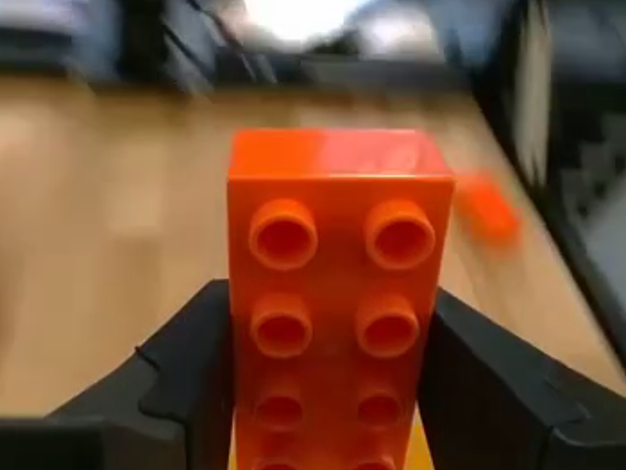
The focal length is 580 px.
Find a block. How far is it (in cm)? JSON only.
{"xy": [337, 192], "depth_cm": 8.0}
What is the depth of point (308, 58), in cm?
59.9
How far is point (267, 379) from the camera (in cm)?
9.4
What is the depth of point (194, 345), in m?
0.077
